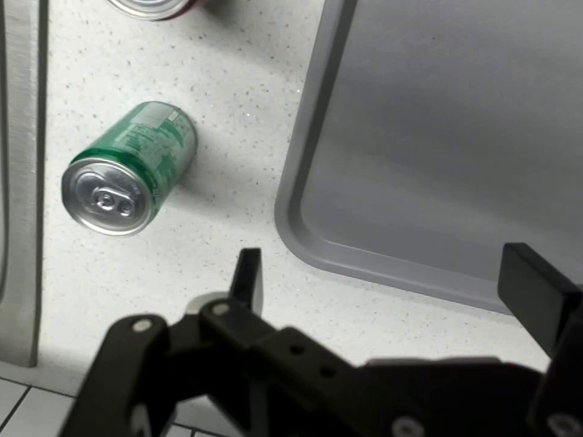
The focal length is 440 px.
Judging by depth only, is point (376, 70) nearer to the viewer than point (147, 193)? No.
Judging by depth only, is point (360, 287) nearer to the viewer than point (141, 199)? No.
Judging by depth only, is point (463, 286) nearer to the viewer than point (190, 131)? No.
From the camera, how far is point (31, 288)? 0.45 m.
